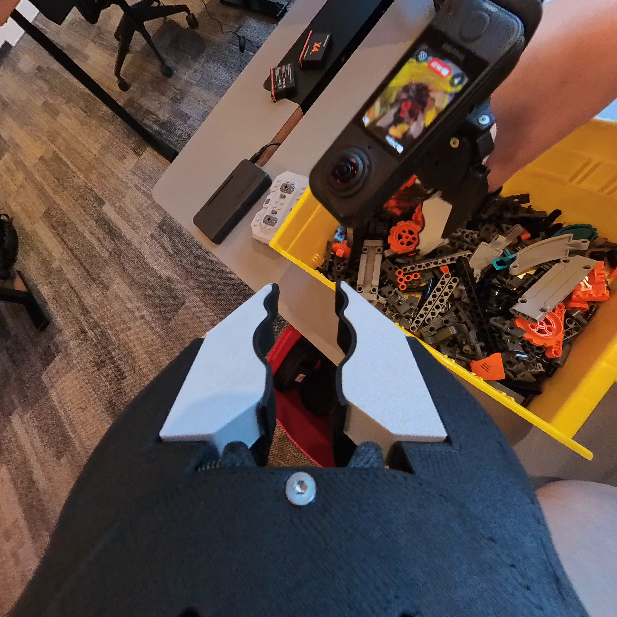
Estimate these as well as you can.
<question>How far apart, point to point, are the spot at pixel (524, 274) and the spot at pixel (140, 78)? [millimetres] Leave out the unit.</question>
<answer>2618</answer>
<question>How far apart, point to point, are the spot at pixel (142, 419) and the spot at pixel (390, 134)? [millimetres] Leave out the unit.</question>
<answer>156</answer>
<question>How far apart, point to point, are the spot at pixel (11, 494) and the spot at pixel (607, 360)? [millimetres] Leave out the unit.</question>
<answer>2400</answer>
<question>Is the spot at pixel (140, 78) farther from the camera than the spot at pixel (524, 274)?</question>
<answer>Yes</answer>
